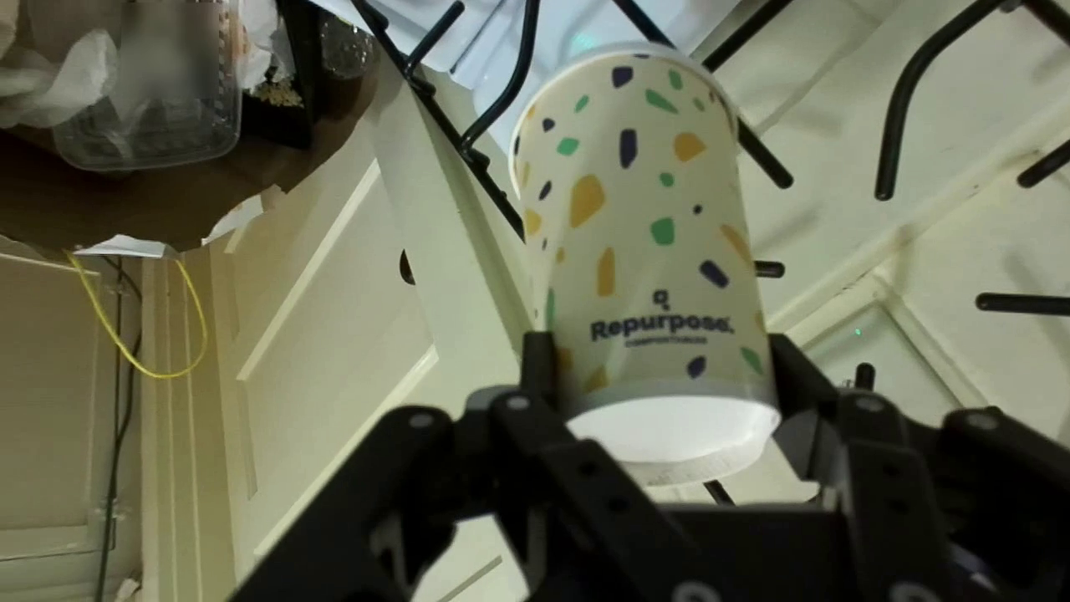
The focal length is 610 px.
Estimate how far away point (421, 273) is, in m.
0.604
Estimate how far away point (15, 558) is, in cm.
109.5
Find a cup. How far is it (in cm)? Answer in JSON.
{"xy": [639, 226], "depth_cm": 15.5}
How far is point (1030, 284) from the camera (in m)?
0.270
